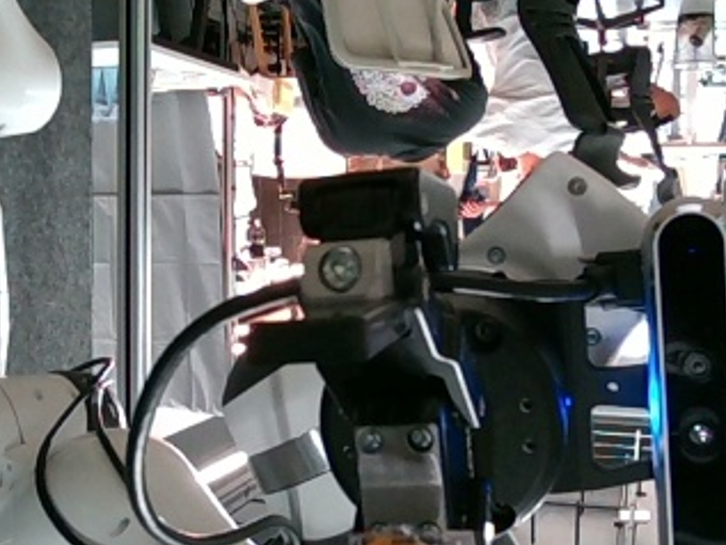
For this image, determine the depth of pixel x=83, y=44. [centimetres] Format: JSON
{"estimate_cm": 147}
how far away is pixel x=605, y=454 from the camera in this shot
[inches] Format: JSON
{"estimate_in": 10}
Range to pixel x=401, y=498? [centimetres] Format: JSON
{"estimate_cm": 24}
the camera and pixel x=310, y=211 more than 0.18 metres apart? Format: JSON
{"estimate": true}
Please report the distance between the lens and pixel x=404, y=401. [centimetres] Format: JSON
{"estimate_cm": 24}
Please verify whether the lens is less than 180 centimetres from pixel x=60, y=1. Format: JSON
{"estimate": true}
